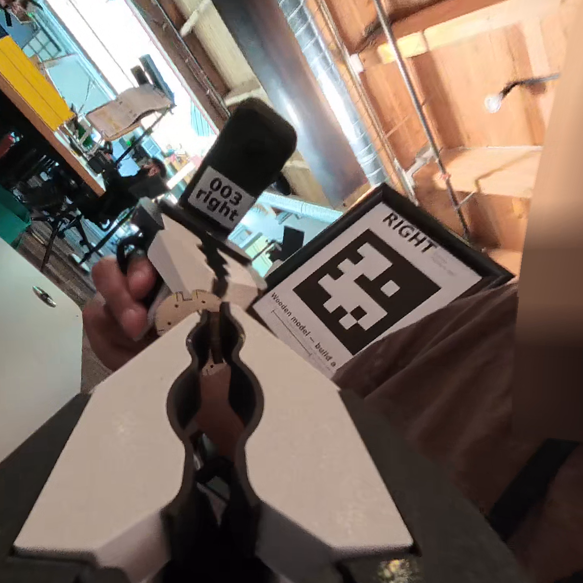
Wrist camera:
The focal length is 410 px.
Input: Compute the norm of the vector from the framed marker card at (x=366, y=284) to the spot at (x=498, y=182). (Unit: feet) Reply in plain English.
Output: The Euclidean distance from the framed marker card at (x=366, y=284) to the spot at (x=498, y=182) measures 11.8 ft.
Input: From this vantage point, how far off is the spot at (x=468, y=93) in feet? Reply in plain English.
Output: The spot at (x=468, y=93) has a depth from the camera of 13.2 ft.
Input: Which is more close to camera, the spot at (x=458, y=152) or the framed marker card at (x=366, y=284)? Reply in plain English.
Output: Between the spot at (x=458, y=152) and the framed marker card at (x=366, y=284), the one more in the foreground is the framed marker card at (x=366, y=284).
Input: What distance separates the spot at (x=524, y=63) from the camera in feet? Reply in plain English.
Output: As far as I can tell, the spot at (x=524, y=63) is 11.4 ft from the camera.
